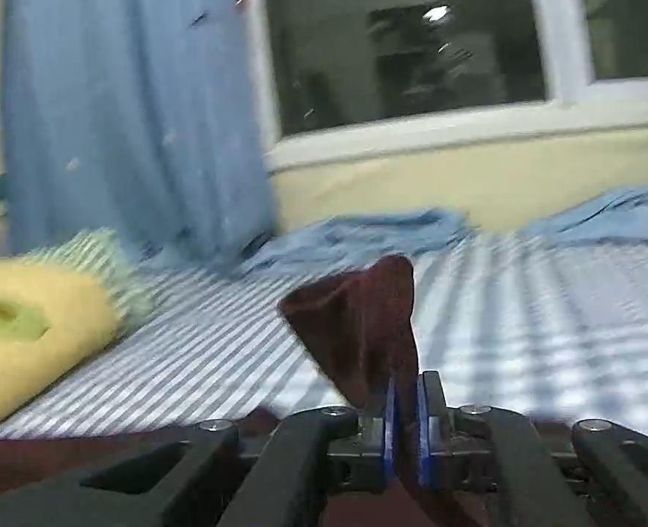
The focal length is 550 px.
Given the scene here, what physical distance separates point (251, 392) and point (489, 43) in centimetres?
115.4

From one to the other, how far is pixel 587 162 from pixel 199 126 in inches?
37.61

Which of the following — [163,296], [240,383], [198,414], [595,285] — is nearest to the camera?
[198,414]

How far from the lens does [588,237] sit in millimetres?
1085

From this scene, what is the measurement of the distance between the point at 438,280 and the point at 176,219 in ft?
2.562

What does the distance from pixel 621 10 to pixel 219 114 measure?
1.079m

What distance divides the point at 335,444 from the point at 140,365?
30.86 inches

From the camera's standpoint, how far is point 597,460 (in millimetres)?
75

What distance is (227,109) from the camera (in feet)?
4.272

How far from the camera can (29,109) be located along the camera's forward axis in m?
1.599

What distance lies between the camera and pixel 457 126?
4.379 ft

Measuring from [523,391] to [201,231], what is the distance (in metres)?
0.995

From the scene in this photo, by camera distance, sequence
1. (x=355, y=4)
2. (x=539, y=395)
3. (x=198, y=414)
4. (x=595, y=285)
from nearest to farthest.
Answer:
(x=539, y=395)
(x=198, y=414)
(x=595, y=285)
(x=355, y=4)

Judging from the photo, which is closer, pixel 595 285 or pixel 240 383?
pixel 240 383

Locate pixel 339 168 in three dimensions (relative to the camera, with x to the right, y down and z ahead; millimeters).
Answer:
(38, -245, 1425)

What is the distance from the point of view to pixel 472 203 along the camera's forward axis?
4.443 ft

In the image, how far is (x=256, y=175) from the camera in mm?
1367

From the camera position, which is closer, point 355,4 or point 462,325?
point 462,325

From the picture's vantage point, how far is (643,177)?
119.4 centimetres

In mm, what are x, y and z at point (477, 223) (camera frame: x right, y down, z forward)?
(387, -101, 1359)

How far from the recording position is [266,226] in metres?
1.398

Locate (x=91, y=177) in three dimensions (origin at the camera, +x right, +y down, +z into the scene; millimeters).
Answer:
(-716, -256, 1575)

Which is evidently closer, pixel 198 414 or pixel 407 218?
pixel 198 414
